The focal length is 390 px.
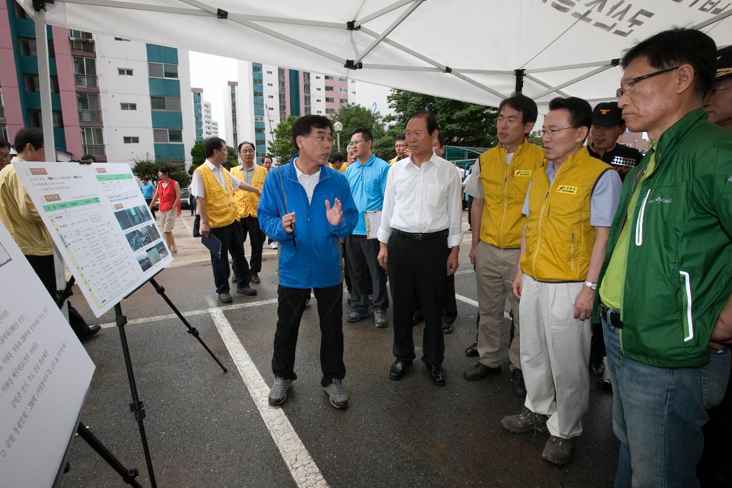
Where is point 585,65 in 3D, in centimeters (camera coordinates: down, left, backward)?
(-244, -301, -540)

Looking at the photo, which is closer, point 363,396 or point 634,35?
point 363,396

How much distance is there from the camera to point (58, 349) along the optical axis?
135cm

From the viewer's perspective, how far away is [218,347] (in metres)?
4.02

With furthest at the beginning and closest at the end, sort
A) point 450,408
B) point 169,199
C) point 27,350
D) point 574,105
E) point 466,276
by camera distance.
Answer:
1. point 169,199
2. point 466,276
3. point 450,408
4. point 574,105
5. point 27,350

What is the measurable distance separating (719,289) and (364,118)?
47392mm

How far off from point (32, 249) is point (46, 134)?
122cm

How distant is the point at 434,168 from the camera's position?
127 inches

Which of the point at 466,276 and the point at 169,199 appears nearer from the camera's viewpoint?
the point at 466,276

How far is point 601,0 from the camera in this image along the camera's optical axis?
3862 mm

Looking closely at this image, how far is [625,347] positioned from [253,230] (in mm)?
5627

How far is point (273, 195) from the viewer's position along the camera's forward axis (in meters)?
2.93

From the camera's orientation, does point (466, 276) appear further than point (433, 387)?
Yes

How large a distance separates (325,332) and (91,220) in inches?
65.7

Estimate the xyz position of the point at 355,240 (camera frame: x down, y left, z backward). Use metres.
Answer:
(-0.04, 0.14, -4.89)

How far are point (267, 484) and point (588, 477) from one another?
6.06 feet

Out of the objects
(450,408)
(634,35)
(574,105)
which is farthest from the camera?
(634,35)

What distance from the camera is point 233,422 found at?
2.76m

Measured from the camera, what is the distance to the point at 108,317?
490cm

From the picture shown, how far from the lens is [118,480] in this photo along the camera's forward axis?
7.39ft

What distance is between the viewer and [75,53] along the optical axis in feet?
102

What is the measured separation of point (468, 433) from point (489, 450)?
0.64 ft

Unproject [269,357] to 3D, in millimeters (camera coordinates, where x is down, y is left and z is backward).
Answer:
(1093, 931, -3785)
